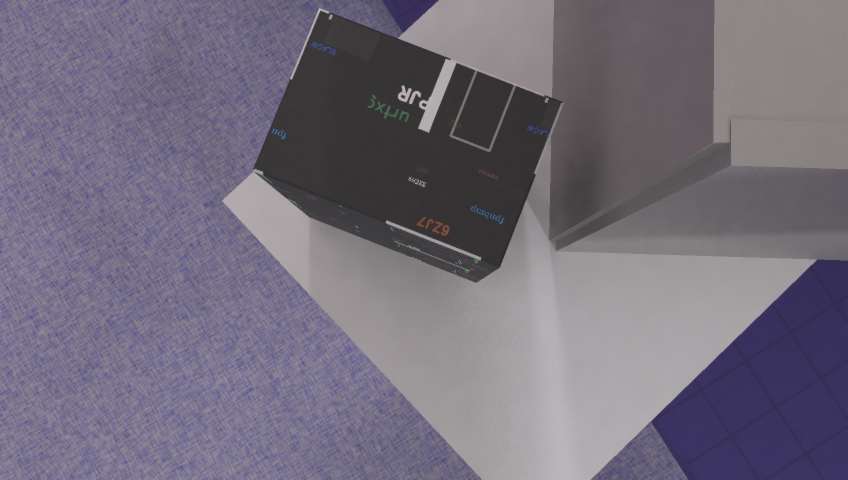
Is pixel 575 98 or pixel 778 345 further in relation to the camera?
pixel 778 345

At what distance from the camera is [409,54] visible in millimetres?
313

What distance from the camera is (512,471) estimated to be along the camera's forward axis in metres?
0.451

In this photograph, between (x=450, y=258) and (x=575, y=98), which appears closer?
(x=450, y=258)

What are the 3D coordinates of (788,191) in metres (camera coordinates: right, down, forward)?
(0.089, -0.012, 0.230)

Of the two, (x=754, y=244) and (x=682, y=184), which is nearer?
(x=682, y=184)

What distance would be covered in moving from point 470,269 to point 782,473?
200 millimetres

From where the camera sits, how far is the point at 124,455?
1186 mm

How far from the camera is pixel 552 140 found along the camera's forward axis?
0.459 meters

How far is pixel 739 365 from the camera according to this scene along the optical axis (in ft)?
1.496

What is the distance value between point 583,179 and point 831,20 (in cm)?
16.7

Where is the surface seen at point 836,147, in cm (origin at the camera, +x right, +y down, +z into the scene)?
(8.6, -1.9, 19.5)

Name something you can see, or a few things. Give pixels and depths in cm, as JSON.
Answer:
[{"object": "box", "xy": [406, 146], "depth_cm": 31.1}]

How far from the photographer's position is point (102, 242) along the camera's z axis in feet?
3.963

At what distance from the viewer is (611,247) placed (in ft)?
1.392

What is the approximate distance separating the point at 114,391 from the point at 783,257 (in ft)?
3.120

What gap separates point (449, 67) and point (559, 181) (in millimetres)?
132

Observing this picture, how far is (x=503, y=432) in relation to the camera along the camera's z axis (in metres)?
0.453
